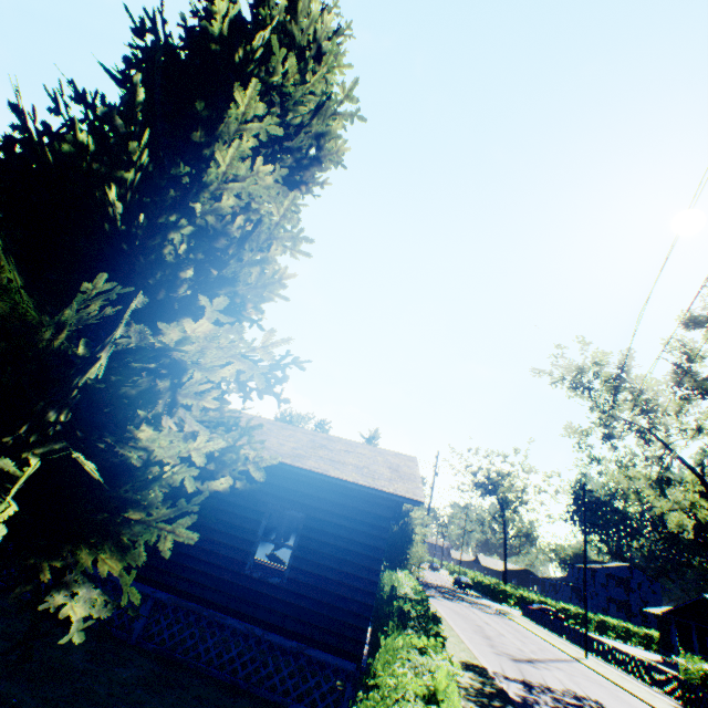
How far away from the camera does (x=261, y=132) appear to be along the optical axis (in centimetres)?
797

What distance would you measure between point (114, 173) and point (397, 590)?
14.7m

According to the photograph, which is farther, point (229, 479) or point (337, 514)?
point (337, 514)

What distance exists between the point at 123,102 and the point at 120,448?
606 centimetres

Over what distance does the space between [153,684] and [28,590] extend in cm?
353

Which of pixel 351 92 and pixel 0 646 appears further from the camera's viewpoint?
pixel 351 92

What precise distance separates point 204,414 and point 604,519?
97.2m

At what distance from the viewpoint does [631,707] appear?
51.4 ft

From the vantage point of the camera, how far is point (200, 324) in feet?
21.0

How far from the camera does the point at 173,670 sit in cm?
744

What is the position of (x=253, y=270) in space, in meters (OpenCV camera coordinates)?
(-2.36, -1.96, 8.33)

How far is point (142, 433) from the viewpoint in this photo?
5801 mm

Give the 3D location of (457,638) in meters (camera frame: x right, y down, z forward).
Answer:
(5.34, 14.70, 18.27)

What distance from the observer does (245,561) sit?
856 cm

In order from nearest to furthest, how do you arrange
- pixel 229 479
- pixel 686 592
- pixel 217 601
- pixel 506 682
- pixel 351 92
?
pixel 229 479 → pixel 217 601 → pixel 351 92 → pixel 506 682 → pixel 686 592

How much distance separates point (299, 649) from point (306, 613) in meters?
0.65

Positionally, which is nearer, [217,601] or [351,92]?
[217,601]

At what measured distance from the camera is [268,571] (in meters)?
15.3

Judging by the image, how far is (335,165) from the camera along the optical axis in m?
11.5

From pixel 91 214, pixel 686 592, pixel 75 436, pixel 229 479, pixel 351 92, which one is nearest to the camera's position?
pixel 75 436

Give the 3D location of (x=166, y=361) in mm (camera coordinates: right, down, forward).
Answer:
(-3826, 147, 7223)

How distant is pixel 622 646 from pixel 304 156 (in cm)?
6051

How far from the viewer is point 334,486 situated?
9219 mm
